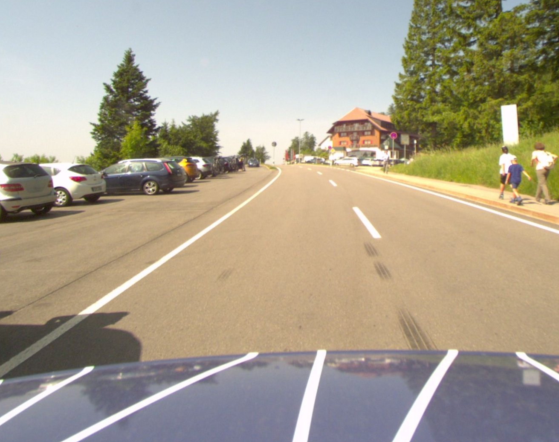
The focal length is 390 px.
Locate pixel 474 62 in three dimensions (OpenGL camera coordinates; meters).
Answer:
(16.98, 13.68, -30.53)

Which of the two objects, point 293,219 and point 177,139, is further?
point 177,139

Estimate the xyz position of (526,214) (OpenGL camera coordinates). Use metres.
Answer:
(5.81, 0.12, -8.65)

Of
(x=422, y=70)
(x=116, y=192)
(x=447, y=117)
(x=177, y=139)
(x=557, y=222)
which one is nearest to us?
(x=557, y=222)

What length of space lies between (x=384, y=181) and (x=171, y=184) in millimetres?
11796

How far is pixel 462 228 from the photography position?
806cm

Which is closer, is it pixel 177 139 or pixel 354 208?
pixel 354 208

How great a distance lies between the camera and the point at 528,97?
1085 inches

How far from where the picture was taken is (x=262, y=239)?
796cm

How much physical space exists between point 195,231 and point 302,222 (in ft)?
8.18

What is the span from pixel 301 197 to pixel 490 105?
2140cm

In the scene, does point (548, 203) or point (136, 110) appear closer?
point (548, 203)

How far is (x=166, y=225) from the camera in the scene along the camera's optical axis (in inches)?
400

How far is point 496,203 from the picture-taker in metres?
10.6

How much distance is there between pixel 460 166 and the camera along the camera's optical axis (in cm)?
1933

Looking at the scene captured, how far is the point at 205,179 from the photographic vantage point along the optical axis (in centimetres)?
2755

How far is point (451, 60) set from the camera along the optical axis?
106ft

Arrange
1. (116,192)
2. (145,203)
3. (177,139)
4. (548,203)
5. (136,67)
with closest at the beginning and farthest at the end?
(548,203)
(145,203)
(116,192)
(136,67)
(177,139)

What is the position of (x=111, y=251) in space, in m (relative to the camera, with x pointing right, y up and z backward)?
(-3.05, -0.50, -7.76)

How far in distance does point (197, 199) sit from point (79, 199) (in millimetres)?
3855

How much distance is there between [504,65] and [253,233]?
27.9 meters

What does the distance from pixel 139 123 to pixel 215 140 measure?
98.7ft

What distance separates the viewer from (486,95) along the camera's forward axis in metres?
28.4
